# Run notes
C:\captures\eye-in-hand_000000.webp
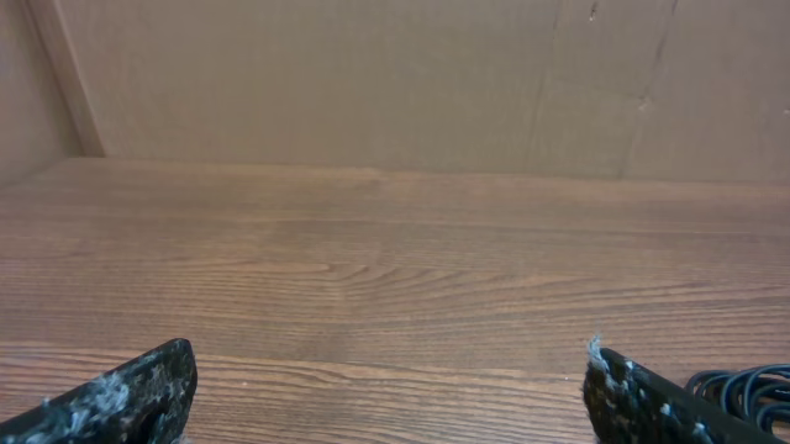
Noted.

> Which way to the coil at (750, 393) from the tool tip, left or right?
right
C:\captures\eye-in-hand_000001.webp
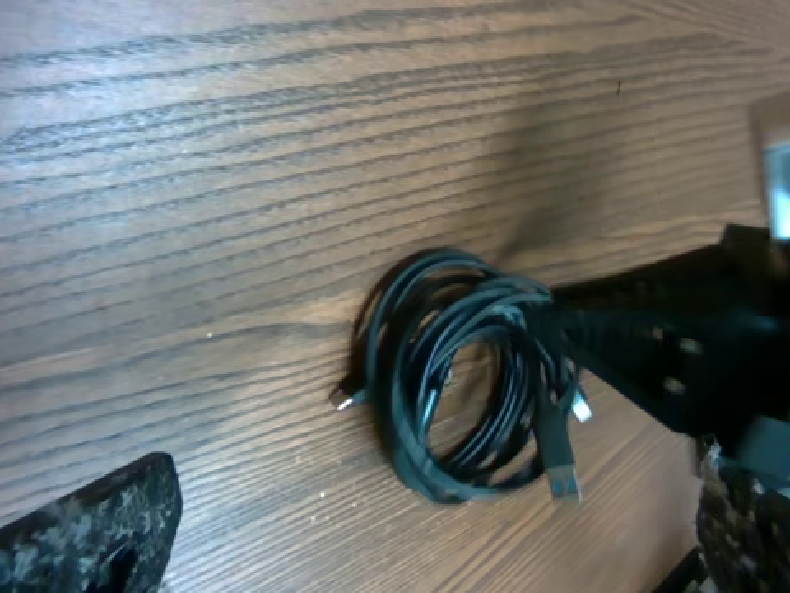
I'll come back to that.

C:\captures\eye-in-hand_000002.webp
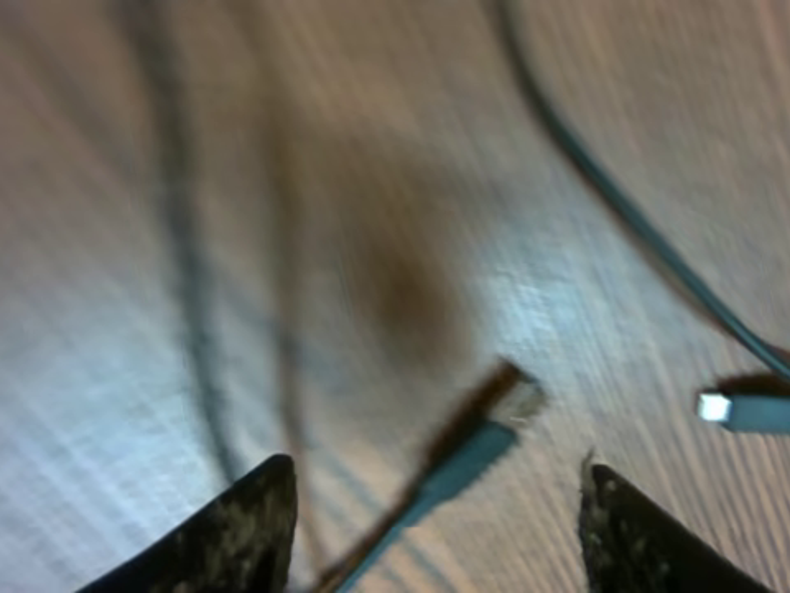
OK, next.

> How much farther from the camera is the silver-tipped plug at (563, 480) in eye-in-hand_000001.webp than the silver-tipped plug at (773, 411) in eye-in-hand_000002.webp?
126 millimeters
